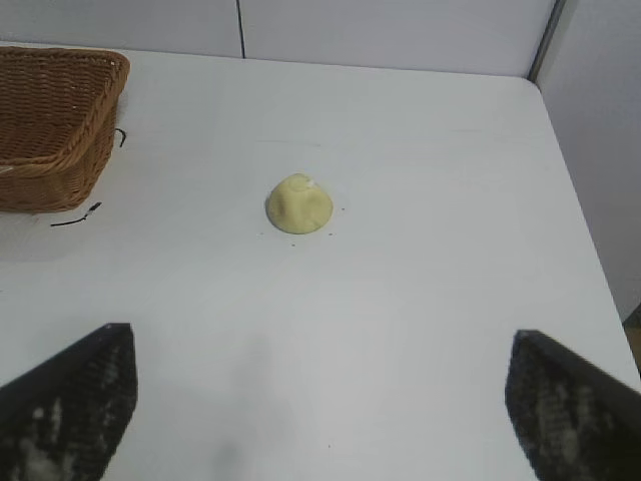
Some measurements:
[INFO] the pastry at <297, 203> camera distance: 46.1cm
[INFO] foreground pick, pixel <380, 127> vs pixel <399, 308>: pixel <399, 308>
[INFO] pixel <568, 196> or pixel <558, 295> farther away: pixel <568, 196>
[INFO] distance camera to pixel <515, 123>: 61.1cm
